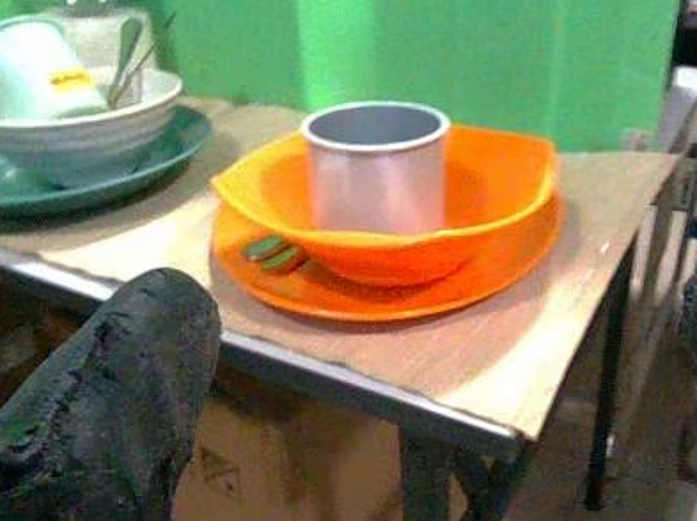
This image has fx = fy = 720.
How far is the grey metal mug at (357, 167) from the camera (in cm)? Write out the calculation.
Real span ≈ 7.3 cm
Edge pixels: (309, 167), (444, 167)
Span in pixels = 444 − 309 = 135 px
Depth = focal length × real span / span in pixels = 720 × 7.3 / 135 = 38.9 cm
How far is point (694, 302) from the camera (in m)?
0.102
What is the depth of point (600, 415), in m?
0.979
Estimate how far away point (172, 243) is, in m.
0.451
